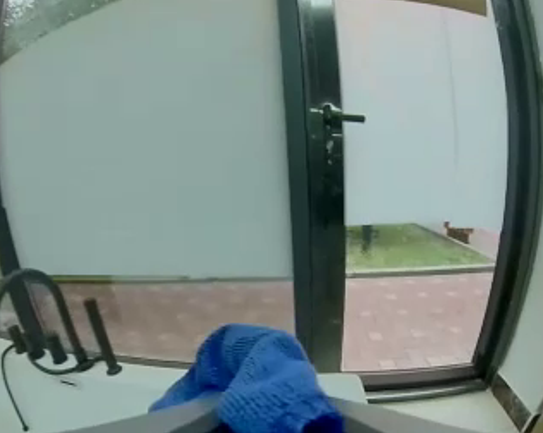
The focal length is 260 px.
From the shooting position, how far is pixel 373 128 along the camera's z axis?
0.829 m

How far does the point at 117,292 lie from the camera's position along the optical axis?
3.543 ft

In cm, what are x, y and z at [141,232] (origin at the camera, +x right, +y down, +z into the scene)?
(-52.4, 5.3, 99.3)

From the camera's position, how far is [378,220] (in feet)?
2.855

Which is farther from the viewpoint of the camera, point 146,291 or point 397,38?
point 146,291

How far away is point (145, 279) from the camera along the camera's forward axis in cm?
102.9

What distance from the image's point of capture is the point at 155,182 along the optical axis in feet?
3.139

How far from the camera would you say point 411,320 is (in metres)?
0.991

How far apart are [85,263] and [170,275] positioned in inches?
17.97

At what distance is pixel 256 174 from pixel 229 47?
1.525ft

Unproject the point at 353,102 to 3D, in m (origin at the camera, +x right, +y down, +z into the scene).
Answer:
(0.263, -0.385, 0.826)

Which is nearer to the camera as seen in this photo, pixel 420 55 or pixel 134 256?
pixel 420 55

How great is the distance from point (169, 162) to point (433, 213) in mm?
978

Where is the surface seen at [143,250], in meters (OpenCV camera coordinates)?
(-0.527, 0.124, 1.003)

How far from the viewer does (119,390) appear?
18.29 inches

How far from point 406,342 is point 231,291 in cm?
81.1

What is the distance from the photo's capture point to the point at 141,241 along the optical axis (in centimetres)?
99.9

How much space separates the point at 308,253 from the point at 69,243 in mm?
1083

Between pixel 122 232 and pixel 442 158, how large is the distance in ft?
4.105

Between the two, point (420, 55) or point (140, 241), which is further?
point (140, 241)

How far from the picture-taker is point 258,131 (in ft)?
2.929
